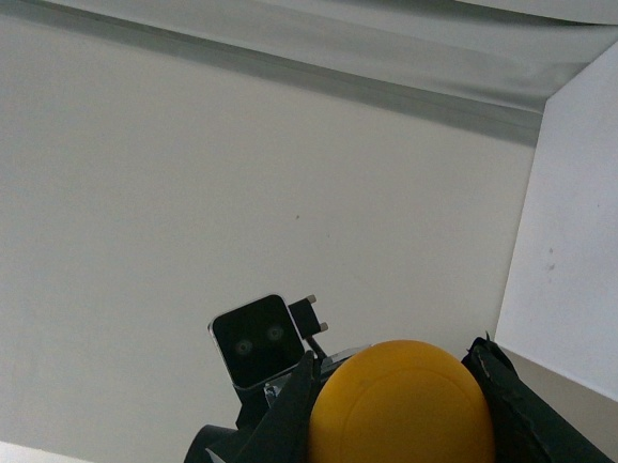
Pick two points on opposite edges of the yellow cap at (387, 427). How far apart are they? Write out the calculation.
Actual size ≈ 3.4 cm
Edges: (310, 427), (491, 427)
Size in the image = 491 - 310 = 181 px
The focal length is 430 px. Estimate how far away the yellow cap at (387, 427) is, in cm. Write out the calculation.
Distance from the camera = focal length × actual size / size in the image = 430 × 3.4 / 181 = 8.1 cm
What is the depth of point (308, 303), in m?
0.252
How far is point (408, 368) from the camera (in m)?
0.079
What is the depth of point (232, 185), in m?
0.822
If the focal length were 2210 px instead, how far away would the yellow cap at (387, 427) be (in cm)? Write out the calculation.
Distance from the camera = focal length × actual size / size in the image = 2210 × 3.4 / 181 = 41.5 cm
